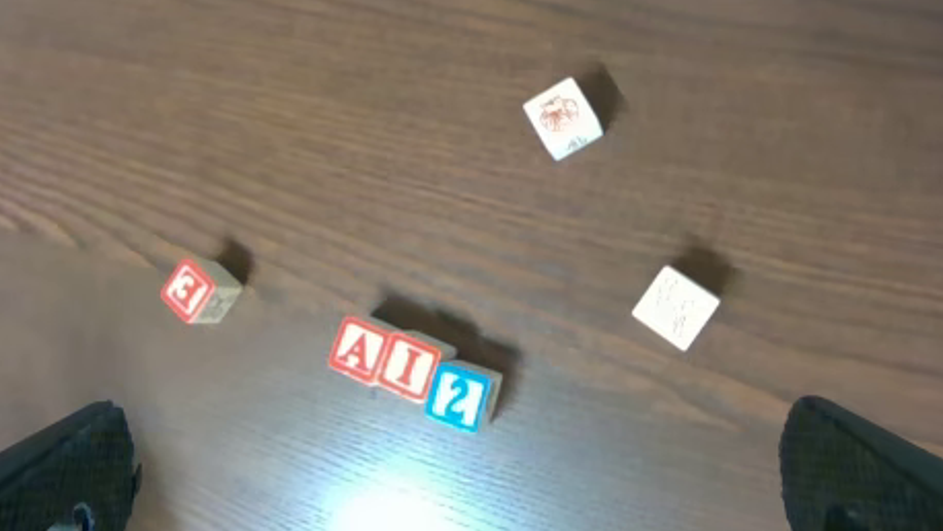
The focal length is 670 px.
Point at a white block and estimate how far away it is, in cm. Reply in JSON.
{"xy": [674, 309], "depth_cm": 32.0}
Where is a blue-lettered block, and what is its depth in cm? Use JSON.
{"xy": [464, 392], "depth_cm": 34.4}
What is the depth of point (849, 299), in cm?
32.3
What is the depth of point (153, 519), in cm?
42.6
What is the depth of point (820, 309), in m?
0.326
